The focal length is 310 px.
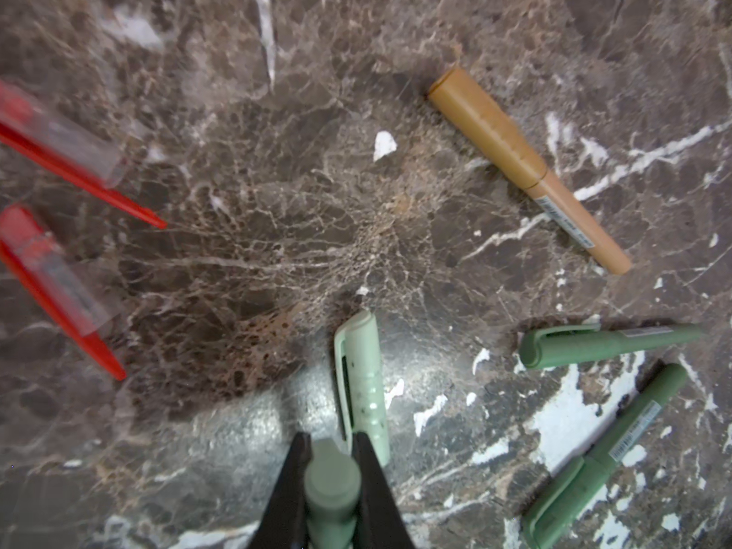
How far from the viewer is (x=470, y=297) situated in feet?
0.476

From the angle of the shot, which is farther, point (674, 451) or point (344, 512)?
point (674, 451)

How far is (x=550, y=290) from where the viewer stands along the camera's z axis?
0.544ft

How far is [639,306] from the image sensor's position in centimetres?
19.8

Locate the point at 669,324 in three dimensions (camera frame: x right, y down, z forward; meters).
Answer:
(0.184, 0.029, 0.214)

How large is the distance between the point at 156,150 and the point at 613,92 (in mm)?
199

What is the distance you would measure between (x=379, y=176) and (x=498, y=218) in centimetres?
6.1

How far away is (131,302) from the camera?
89 millimetres

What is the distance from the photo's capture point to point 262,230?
10.2 cm

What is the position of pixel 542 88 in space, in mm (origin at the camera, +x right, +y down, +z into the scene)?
(75, -75, 143)

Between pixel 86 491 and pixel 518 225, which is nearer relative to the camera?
pixel 86 491

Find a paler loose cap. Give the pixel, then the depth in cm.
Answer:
(363, 380), 11.5 cm

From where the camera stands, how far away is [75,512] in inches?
3.55

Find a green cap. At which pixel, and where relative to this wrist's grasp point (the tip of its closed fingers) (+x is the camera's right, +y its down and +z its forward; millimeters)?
[332, 494], offset (5, -8, -30)

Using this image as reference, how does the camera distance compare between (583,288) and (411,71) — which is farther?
(583,288)

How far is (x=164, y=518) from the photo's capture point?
0.337 feet

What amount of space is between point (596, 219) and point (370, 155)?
5.04 inches

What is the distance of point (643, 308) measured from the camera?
0.200 meters

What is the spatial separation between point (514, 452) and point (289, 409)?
12.8 centimetres
